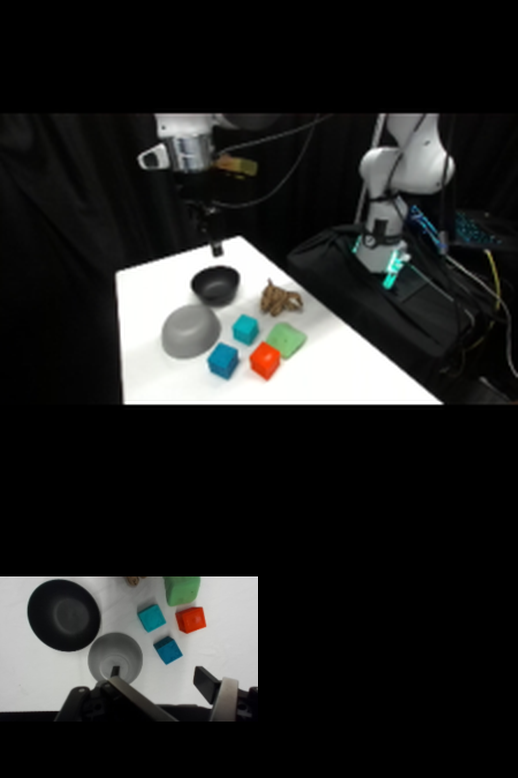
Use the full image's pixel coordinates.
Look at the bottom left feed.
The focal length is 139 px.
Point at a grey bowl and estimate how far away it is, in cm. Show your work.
Location: (115, 655)
Edge pixels: (89, 655), (142, 659)
Span in the image = sqrt((142 - 89)^2 + (659 - 655)^2) = 53 px
Actual span: about 15.6 cm
Distance = focal length * actual span / span in the image = 139 * 15.6 / 53 = 40.9 cm
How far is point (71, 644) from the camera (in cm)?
39.4
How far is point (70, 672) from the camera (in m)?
0.451
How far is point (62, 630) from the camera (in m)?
0.410
